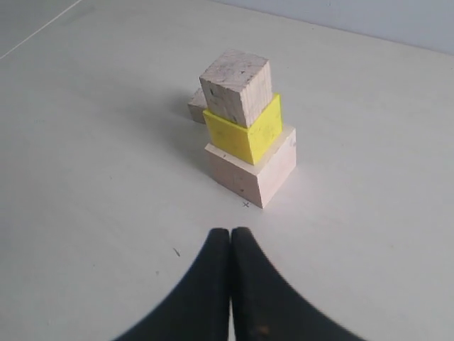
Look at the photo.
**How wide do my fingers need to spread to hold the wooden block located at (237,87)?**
Roughly 7 cm.

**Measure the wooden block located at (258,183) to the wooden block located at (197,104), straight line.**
Close to 19 cm.

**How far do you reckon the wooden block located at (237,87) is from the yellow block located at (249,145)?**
Somewhere around 8 cm.

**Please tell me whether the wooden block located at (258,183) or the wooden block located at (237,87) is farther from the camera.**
The wooden block located at (258,183) is farther.

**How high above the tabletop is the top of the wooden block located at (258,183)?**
Its top is 8 cm up.

